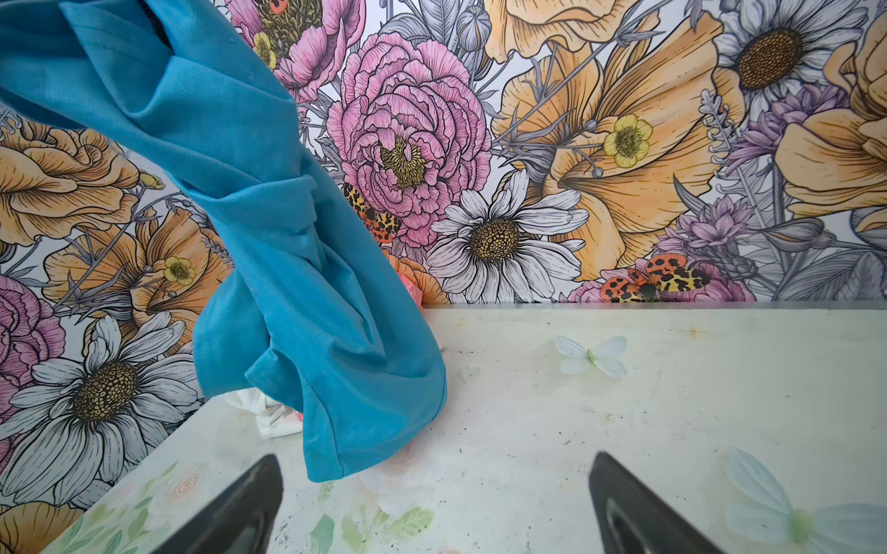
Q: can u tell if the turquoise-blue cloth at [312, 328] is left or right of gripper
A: Left.
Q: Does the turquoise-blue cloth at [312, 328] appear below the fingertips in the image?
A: No.
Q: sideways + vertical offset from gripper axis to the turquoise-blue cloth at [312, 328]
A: Left: 0.095 meters, down: 0.047 meters.
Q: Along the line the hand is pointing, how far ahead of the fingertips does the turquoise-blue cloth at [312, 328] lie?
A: About 0.149 meters.
